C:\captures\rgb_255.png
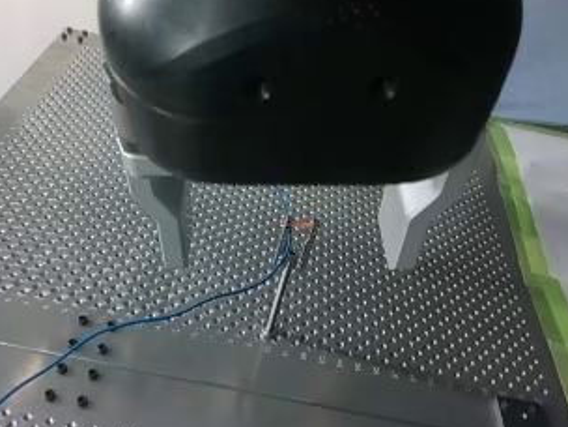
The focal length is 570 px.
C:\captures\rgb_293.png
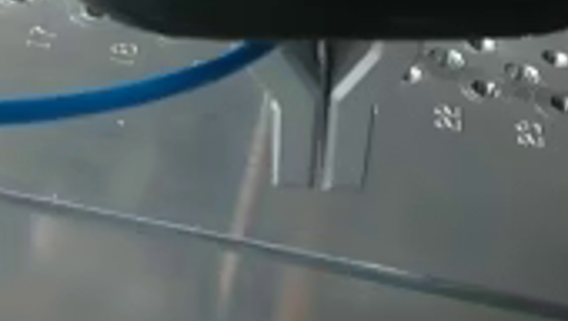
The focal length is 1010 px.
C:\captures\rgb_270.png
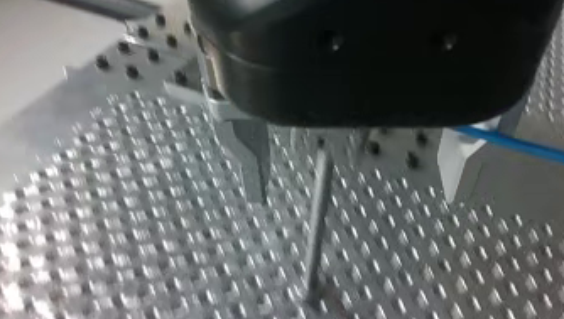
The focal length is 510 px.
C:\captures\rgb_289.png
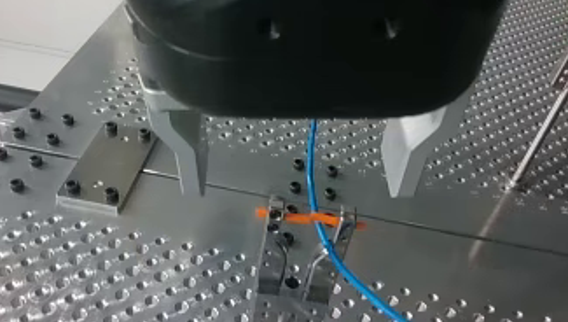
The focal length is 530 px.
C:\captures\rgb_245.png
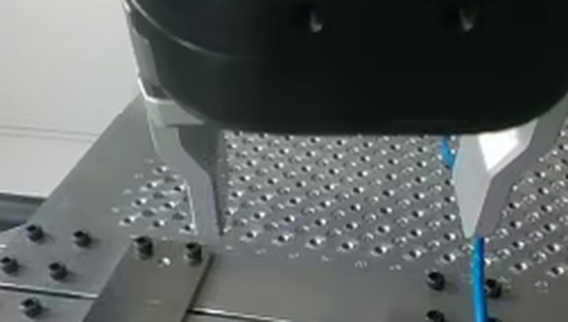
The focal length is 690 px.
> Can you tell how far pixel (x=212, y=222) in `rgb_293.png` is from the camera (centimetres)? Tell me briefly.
Close to 20.5 centimetres.
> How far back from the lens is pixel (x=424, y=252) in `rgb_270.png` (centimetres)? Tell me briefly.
The depth is 31.5 centimetres.
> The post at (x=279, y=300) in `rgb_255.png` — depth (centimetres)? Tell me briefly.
That's 59.0 centimetres.
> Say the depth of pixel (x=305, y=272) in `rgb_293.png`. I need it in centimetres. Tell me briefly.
20.0 centimetres from the camera.
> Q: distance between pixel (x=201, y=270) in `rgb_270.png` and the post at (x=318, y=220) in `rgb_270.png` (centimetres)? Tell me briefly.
They're about 8.7 centimetres apart.
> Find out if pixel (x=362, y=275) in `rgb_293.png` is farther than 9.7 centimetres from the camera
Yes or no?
Yes
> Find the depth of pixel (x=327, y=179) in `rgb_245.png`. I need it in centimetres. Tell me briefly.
Approximately 47.3 centimetres.
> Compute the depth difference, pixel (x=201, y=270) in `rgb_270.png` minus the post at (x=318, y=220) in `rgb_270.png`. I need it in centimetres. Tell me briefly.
4.8 centimetres behind.
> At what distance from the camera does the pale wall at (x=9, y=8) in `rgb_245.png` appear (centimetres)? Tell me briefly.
About 166.0 centimetres from the camera.
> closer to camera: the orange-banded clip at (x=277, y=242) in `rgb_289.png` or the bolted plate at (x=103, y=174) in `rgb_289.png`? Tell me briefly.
The orange-banded clip.
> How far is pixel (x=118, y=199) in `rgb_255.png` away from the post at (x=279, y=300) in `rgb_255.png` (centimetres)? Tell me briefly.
Somewhere around 28.3 centimetres.
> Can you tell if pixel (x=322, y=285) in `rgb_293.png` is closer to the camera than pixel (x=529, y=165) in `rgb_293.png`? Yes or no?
Yes
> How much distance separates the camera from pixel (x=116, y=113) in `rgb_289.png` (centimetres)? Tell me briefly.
Roughly 49.5 centimetres from the viewpoint.
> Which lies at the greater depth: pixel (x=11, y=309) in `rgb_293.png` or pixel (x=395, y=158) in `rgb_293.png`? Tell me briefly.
Pixel (x=395, y=158) in `rgb_293.png`, it's more distant.
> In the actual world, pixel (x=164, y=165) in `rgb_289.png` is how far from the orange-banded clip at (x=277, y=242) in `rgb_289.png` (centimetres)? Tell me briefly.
Approximately 26.6 centimetres.
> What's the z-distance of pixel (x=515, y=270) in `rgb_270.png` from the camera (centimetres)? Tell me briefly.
Around 30.8 centimetres.
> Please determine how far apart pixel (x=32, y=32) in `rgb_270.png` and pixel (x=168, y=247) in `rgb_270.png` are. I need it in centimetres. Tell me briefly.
Just about 182.5 centimetres.
